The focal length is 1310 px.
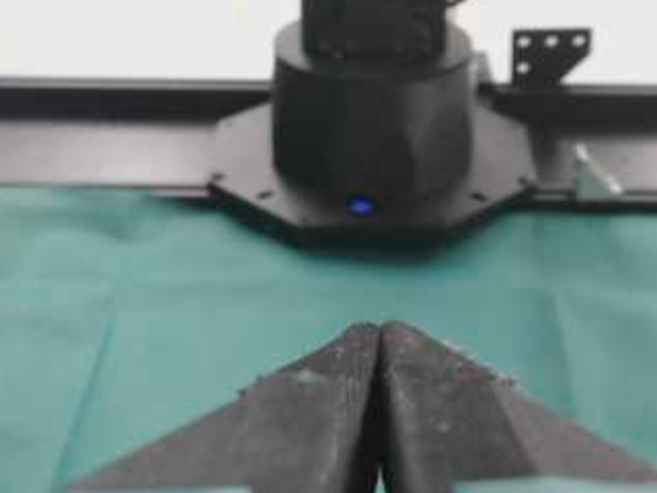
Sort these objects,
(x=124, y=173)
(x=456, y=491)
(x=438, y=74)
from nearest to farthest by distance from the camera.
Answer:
(x=456, y=491) → (x=438, y=74) → (x=124, y=173)

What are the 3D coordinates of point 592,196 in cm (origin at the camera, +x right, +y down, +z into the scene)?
(15.7, -3.0, 77.9)

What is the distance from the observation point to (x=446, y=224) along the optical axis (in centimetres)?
73.9

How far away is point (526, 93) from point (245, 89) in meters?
0.20

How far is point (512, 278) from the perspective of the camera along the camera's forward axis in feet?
2.37

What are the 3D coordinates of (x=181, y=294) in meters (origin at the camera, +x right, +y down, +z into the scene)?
(-0.080, 0.026, 0.712)

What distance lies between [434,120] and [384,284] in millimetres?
104

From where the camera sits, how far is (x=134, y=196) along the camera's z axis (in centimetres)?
79.0

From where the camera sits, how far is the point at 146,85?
0.94 m

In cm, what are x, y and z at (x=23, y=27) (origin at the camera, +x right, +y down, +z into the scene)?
(-74.8, -53.6, 325.7)

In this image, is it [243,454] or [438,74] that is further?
[438,74]

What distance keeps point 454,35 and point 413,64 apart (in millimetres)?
54

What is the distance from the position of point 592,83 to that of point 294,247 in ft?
1.13

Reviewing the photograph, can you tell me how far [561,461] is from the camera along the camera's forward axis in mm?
110

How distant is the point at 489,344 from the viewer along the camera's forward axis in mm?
671

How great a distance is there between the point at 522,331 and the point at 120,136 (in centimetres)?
34.9

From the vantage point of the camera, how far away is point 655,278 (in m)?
0.72

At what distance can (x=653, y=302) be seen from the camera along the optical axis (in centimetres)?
70.2

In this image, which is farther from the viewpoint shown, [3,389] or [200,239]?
[200,239]

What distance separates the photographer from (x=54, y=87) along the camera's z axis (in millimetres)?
937

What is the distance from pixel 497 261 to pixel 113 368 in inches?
8.85

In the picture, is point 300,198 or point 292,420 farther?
point 300,198

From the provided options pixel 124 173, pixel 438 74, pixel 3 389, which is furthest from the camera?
pixel 124 173
